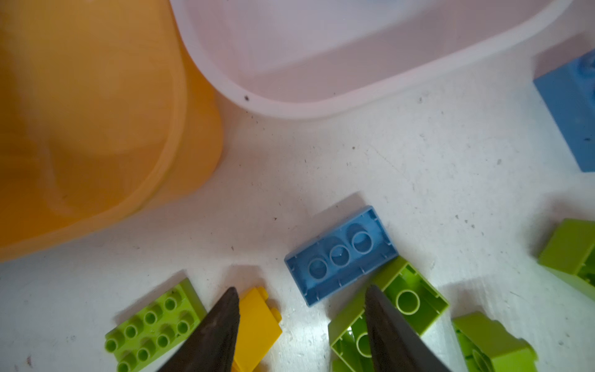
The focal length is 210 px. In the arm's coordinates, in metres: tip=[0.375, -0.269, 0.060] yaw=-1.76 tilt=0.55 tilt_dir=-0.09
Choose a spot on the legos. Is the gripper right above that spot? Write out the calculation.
Legos: at (409, 299)
Spot straight below the gripper: (300, 270)
Gap right in the picture ≈ 0.062 m
Gap up in the picture ≈ -0.010 m
Picture right, in the arm's axes = (cos(yaw), sin(yaw)) = (cos(-1.76), sin(-1.76)) = (-0.188, -0.982)
Picture up, in the arm's axes = (-sin(yaw), cos(yaw)) = (0.982, -0.188)
Move = gap right × picture right + gap up × picture up = 0.062 × (-0.188, -0.982) + (-0.010) × (0.982, -0.188) = (-0.021, -0.059) m
Goal = tip + move = (0.375, -0.269) + (-0.021, -0.059) = (0.354, -0.328) m
Length of the move = √((-0.021)² + (-0.059)²) = 0.063 m
Lined up (within 0.02 m)? 0.063 ≥ 0.02, so no
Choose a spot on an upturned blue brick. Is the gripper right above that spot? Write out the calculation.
Upturned blue brick: at (339, 256)
Spot straight below the gripper: (300, 270)
Gap right in the picture ≈ 0.026 m
Gap up in the picture ≈ 0.010 m
Picture right, in the arm's axes = (cos(yaw), sin(yaw)) = (cos(-1.76), sin(-1.76)) = (-0.188, -0.982)
Picture up, in the arm's axes = (-sin(yaw), cos(yaw)) = (0.982, -0.188)
Move = gap right × picture right + gap up × picture up = 0.026 × (-0.188, -0.982) + 0.010 × (0.982, -0.188) = (0.005, -0.027) m
Goal = tip + move = (0.375, -0.269) + (0.005, -0.027) = (0.380, -0.296) m
Length of the move = √(0.005² + (-0.027)²) = 0.027 m
Lined up (within 0.02 m)? 0.027 ≥ 0.02, so no
